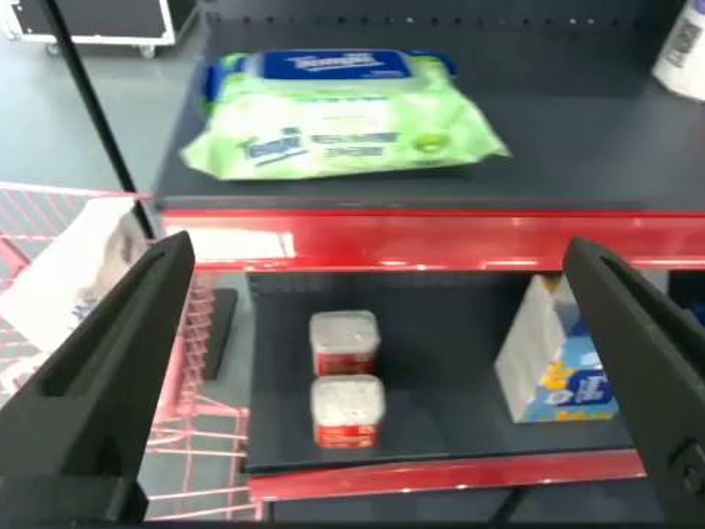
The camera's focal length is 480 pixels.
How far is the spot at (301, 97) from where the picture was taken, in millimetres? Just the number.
288
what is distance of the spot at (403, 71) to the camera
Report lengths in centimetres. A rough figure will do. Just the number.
31
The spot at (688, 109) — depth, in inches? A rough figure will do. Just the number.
16
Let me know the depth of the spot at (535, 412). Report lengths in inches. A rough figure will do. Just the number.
25
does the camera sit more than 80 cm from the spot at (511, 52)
No.
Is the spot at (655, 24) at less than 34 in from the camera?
Yes.
